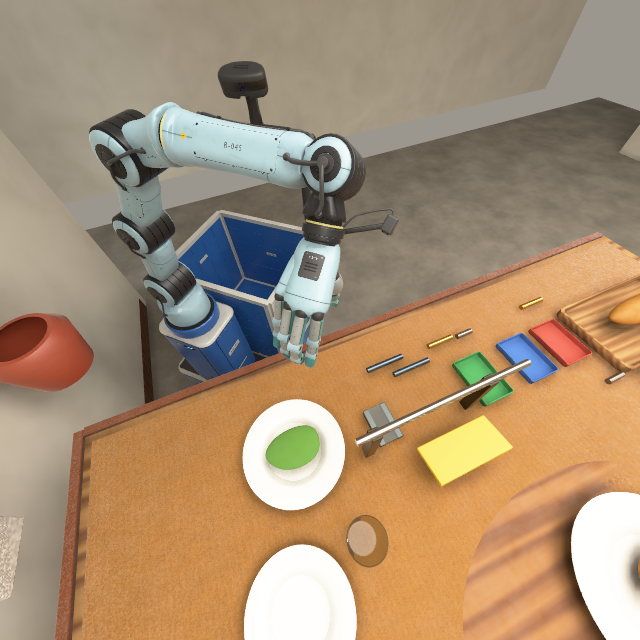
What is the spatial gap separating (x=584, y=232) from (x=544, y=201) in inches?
17.83

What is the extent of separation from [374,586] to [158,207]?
3.040ft

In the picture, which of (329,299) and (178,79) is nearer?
(329,299)

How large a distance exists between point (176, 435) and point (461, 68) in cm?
470.8

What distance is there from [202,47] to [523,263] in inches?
121.04

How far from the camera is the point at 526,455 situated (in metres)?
0.661

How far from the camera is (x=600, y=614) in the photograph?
19.03 inches

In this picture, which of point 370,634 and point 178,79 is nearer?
point 370,634

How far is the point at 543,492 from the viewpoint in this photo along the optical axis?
61.8 cm

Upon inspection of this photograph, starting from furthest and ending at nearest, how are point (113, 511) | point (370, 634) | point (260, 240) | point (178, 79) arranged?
point (178, 79), point (260, 240), point (113, 511), point (370, 634)

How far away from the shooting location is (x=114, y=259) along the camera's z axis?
234.9 cm

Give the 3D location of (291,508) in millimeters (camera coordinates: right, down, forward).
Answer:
(-60, 397, 607)

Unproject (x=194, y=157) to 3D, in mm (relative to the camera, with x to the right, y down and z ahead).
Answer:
(-202, -262, 464)

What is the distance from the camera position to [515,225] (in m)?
2.367

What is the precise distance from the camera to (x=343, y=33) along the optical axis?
9.002 ft

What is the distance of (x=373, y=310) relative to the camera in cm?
192.3

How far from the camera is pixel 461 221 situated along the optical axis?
2430 millimetres

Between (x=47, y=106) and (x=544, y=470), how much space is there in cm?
382.6

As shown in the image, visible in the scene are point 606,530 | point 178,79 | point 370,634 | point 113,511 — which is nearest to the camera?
point 370,634

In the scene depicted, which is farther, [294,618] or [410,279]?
[410,279]

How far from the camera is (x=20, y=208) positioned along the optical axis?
111.9 cm

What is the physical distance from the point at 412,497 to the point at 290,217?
2389 millimetres

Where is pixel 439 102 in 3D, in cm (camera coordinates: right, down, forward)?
(150.4, -273.8, 362.6)
